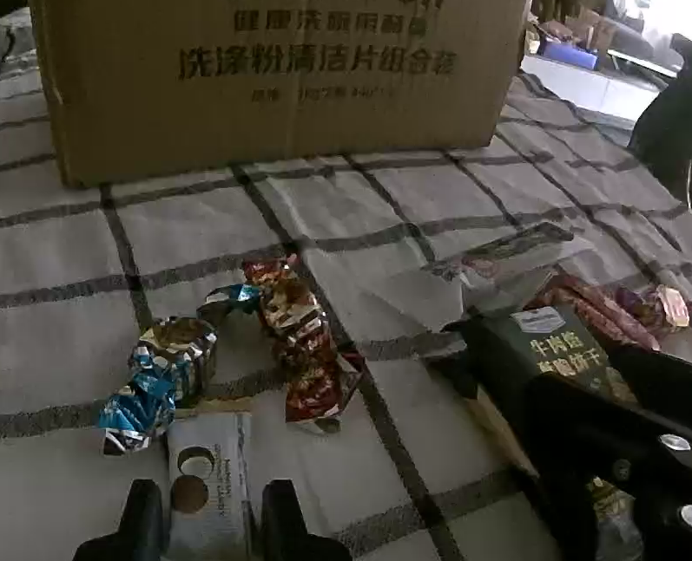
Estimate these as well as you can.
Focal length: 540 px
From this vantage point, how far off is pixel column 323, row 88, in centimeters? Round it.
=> Somewhere near 23 centimeters.
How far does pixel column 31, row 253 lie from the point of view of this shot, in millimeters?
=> It's roughly 173 millimeters from the lens.
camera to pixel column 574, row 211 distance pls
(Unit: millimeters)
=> About 268 millimeters from the camera.
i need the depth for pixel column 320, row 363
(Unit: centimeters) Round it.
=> 14 centimeters, roughly.
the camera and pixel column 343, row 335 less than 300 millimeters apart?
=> Yes.
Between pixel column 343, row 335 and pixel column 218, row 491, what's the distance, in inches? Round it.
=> My estimate is 3 inches.
